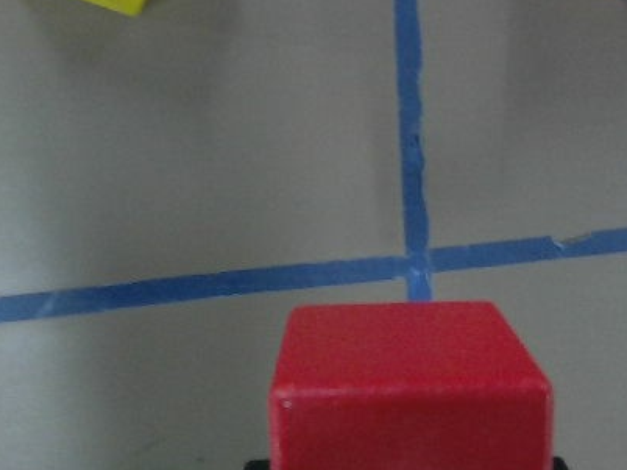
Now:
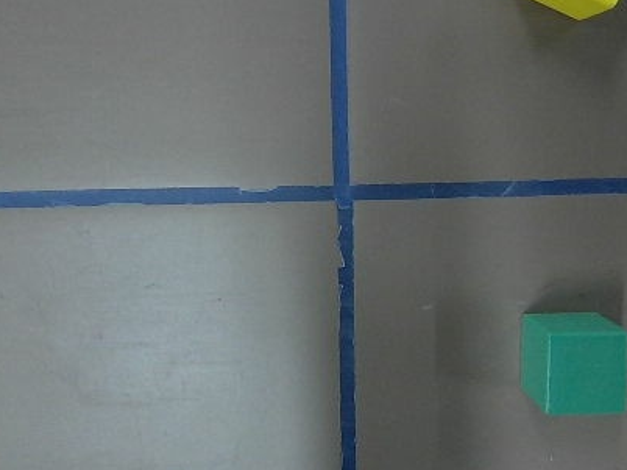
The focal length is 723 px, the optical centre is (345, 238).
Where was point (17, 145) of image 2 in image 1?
out of view
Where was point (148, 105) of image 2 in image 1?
out of view
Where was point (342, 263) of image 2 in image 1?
out of view
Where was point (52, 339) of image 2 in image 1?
out of view
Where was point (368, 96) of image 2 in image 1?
out of view
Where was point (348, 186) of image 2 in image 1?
out of view
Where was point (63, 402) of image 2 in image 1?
out of view
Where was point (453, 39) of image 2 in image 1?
out of view
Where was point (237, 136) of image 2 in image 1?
out of view
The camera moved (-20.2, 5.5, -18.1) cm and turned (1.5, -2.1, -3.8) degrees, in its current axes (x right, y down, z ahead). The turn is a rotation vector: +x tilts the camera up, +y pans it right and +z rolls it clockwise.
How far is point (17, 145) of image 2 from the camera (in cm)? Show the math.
In image 1: out of view, so can't triangulate
Depth ≈ 42.6 cm
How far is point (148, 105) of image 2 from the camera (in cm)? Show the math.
In image 1: out of view, so can't triangulate
Depth ≈ 42.9 cm
